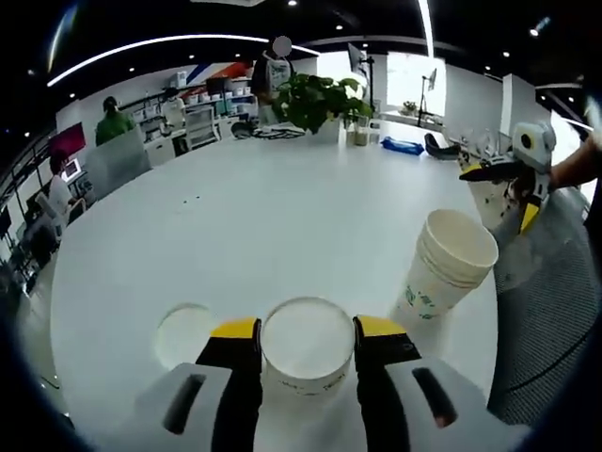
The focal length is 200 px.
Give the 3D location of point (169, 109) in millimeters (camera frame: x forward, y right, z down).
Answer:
(2542, -2499, -2117)

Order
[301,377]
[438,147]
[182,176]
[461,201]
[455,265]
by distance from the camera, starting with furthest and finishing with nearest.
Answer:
[438,147] > [182,176] > [461,201] > [455,265] > [301,377]

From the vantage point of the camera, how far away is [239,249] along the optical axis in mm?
273

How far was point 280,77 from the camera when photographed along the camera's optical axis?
131.1cm

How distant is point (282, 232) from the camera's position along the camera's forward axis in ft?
0.986

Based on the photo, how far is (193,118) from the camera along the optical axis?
6.995ft

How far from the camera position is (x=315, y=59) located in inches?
174.35

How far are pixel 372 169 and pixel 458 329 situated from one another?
0.452 m

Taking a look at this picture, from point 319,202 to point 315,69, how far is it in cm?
625.6

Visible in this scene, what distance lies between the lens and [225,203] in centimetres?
38.0

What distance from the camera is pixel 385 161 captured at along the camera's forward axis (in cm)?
56.5

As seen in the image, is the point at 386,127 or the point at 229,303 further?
the point at 386,127

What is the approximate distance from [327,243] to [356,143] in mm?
596

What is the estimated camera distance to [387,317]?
0.587 feet

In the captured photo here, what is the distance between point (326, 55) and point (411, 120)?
377.9 cm

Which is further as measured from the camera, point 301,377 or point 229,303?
point 229,303

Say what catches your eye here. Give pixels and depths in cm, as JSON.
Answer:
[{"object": "table", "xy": [235, 217], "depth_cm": 34.1}]

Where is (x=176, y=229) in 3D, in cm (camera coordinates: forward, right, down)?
(31.8, -24.4, 0.8)
